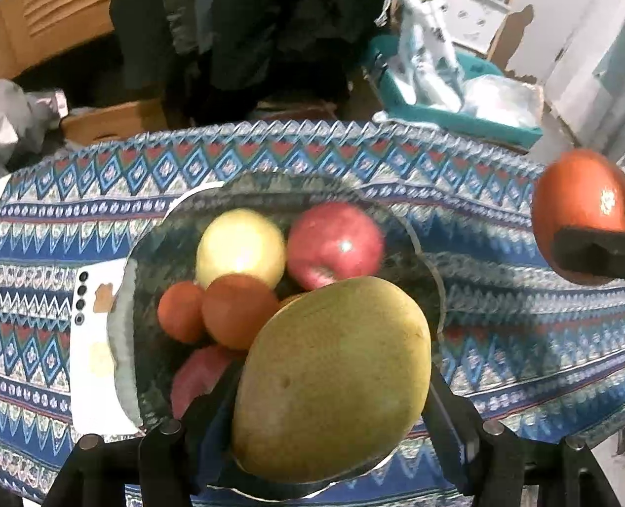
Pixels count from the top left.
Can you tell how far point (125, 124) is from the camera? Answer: 60.5 cm from the camera.
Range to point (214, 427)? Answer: The camera is 7.4 cm from point (214, 427).
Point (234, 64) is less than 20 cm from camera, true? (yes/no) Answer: No.
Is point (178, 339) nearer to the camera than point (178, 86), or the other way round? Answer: Pretty sure it's point (178, 339).
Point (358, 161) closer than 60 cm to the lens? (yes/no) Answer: Yes.
